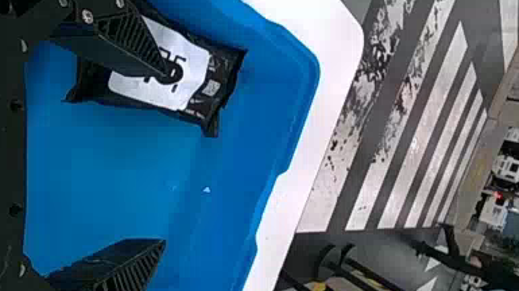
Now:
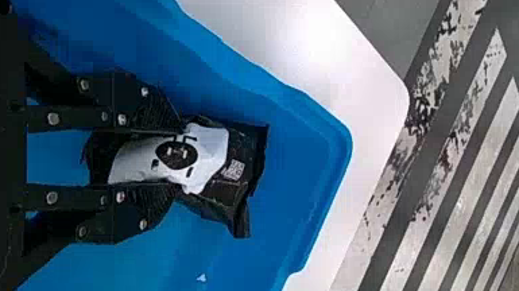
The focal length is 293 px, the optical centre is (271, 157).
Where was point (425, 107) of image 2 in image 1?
[381, 53]
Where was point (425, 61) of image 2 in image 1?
[380, 7]
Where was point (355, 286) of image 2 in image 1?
[324, 224]
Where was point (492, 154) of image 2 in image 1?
[441, 96]
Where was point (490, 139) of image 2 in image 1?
[439, 83]
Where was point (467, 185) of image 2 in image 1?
[419, 127]
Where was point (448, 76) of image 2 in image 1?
[402, 22]
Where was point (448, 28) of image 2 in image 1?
out of view
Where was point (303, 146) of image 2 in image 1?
[282, 74]
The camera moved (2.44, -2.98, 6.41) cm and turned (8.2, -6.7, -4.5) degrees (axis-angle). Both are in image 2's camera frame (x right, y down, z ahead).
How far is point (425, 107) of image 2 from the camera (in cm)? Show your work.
Match in image 1: (381, 53)
Lens distortion: small
Without the rotation = (381, 53) rotated by (-8.2, 6.7, 4.5) degrees = (423, 104)
Parallax in y = 104 - 107 = -3 px, too small to triangulate
Estimated depth ~ 190.9 cm
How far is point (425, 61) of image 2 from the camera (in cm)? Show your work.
Match in image 1: (380, 7)
Lens distortion: small
Without the rotation = (380, 7) rotated by (-8.2, 6.7, 4.5) degrees = (423, 60)
Parallax in x = 423 - 425 = -2 px, too small to triangulate
Estimated depth ~ 176.7 cm
